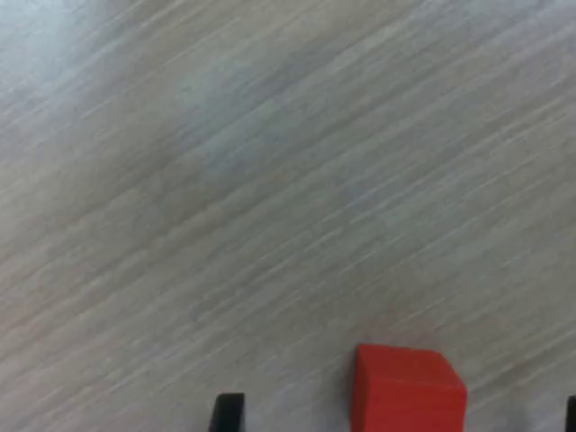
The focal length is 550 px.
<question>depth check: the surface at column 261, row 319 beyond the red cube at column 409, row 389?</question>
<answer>Yes</answer>
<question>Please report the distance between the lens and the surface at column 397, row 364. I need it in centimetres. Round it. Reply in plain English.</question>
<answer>Seen from the camera, the surface at column 397, row 364 lies at a depth of 15 centimetres.</answer>
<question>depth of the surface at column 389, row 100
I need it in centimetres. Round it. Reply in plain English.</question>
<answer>The surface at column 389, row 100 is at a depth of 16 centimetres.</answer>
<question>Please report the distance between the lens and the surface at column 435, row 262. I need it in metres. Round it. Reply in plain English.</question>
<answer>Seen from the camera, the surface at column 435, row 262 lies at a depth of 0.16 metres.</answer>
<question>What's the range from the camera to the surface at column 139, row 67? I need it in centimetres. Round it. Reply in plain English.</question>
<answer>The camera is separated from the surface at column 139, row 67 by 16 centimetres.</answer>
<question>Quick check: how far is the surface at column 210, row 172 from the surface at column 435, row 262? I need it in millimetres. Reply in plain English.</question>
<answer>A string stretched from the surface at column 210, row 172 to the surface at column 435, row 262 would measure 71 millimetres.</answer>
